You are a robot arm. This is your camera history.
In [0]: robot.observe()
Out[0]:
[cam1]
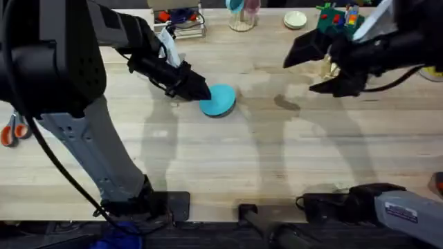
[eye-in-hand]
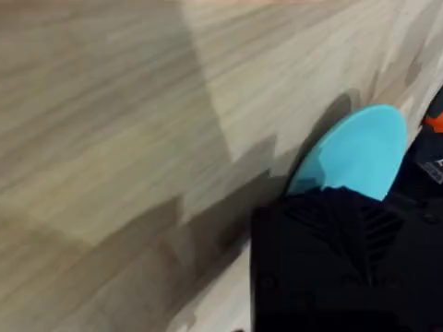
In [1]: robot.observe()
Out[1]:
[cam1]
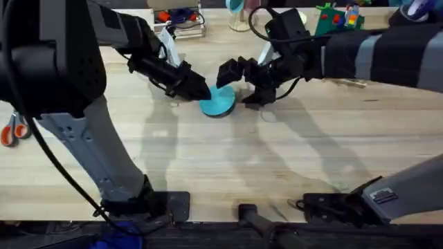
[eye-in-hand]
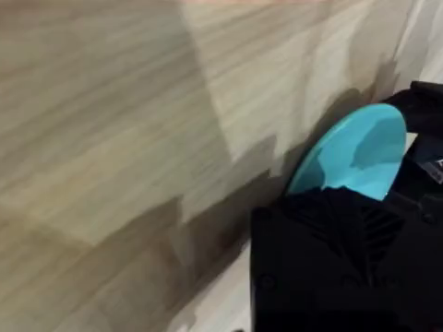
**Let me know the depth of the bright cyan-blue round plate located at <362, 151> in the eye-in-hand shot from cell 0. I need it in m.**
0.20

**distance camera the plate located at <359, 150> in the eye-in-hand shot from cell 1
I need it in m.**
0.20

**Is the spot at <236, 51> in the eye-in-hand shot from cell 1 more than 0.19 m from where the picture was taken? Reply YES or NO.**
NO

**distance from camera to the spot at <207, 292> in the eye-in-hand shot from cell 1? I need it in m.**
0.16

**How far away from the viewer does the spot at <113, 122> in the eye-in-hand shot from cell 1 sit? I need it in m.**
0.07

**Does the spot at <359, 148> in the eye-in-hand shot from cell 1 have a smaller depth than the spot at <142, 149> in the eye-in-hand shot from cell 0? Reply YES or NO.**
NO

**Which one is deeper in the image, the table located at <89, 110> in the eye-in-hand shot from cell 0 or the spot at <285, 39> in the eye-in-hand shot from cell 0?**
spot at <285, 39> in the eye-in-hand shot from cell 0

